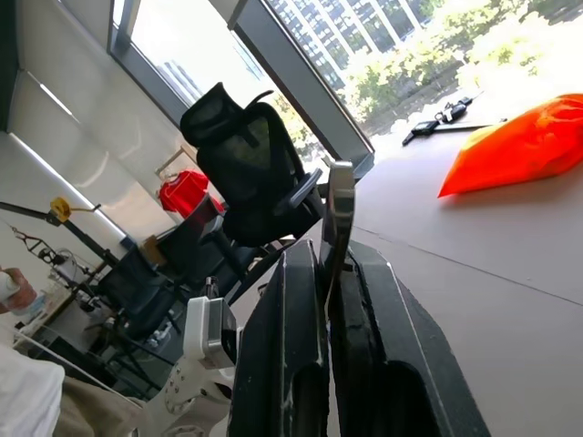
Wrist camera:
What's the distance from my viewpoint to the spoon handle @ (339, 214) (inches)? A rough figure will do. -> approximately 3 in
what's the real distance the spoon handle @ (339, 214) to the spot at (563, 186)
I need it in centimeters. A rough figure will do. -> approximately 43 cm
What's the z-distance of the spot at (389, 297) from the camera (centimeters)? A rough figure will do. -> approximately 7 cm
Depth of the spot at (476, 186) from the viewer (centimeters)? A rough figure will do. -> approximately 47 cm
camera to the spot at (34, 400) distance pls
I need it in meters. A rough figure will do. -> approximately 0.71 m
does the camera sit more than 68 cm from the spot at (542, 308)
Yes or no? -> no
